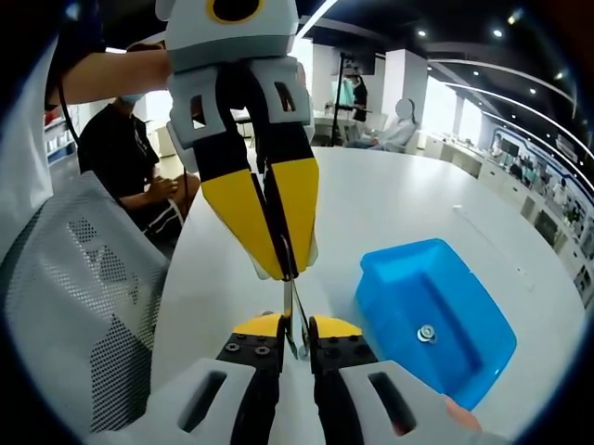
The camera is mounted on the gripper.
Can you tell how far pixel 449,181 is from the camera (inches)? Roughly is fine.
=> 21
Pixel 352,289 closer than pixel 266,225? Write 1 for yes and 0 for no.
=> 0
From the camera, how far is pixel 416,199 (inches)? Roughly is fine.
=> 15
